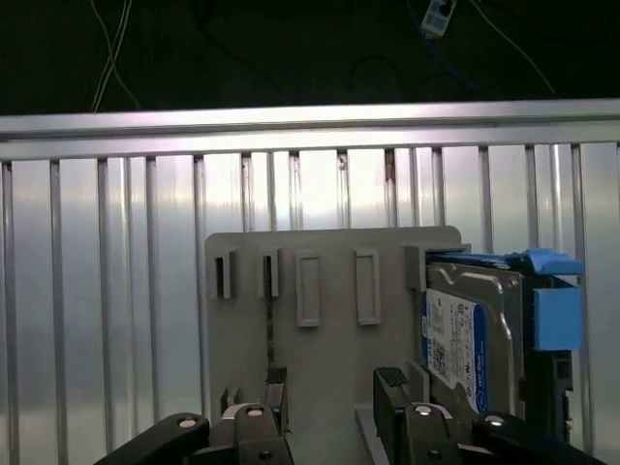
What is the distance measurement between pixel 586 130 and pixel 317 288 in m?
0.265

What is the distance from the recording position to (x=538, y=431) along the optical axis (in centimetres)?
10.4

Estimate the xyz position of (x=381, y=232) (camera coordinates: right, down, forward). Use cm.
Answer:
(6.0, -0.3, 31.3)

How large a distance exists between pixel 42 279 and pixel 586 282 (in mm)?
456

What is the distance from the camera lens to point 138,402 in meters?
0.316

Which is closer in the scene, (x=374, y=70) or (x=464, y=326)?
(x=464, y=326)

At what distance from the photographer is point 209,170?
31.9cm

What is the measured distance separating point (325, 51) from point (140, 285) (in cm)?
104.7

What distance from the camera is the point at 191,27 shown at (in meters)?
1.155

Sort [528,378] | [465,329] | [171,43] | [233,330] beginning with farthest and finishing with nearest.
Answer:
[171,43] > [233,330] > [465,329] > [528,378]

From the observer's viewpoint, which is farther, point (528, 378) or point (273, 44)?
point (273, 44)

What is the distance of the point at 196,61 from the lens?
1152 mm

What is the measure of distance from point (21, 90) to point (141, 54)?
37.7 cm

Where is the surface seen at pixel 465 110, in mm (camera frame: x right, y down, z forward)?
(133, -106, 322)

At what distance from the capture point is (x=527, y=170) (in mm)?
326

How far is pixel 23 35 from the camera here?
1153mm

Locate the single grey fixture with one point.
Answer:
(329,340)

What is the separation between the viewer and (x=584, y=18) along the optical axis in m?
1.167
